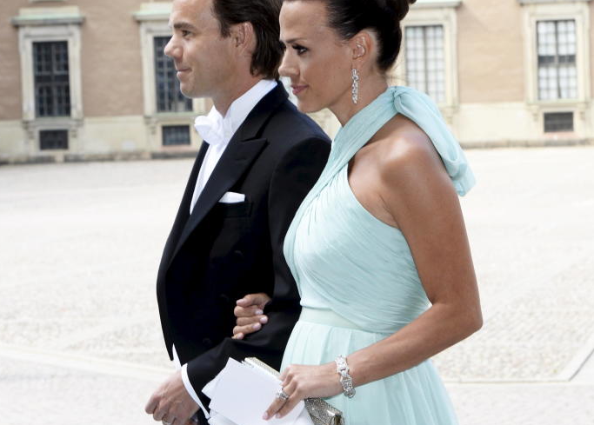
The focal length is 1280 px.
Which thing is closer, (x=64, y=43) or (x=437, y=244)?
(x=437, y=244)

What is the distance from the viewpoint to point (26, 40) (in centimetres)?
4639

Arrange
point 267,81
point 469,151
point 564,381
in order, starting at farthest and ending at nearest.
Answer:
1. point 469,151
2. point 564,381
3. point 267,81

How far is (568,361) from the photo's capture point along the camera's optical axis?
7633mm

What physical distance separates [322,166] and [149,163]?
1541 inches

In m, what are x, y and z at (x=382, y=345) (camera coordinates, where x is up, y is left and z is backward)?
(-0.22, -0.14, -2.14)

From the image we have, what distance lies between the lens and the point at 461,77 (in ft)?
147

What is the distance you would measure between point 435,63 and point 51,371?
3943 centimetres

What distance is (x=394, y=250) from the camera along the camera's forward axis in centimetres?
215

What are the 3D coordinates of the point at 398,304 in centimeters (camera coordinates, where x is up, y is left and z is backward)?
(-16, -18, -221)

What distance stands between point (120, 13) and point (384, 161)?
4496 centimetres

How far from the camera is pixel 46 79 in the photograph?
4627 centimetres

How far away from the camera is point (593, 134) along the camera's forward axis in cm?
4434

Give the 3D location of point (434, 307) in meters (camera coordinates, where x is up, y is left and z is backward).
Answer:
(-0.16, -0.23, -2.10)

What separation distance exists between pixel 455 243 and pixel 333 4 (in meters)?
0.48

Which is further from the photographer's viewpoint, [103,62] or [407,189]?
[103,62]

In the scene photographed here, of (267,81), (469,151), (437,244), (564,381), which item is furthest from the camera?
(469,151)

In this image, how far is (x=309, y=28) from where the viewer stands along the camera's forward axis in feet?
7.31

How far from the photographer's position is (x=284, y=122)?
258 cm

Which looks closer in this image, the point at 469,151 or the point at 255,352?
the point at 255,352

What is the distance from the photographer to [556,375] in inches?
285

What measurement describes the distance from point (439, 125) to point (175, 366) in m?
5.67

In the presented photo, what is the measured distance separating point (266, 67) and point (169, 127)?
4347cm
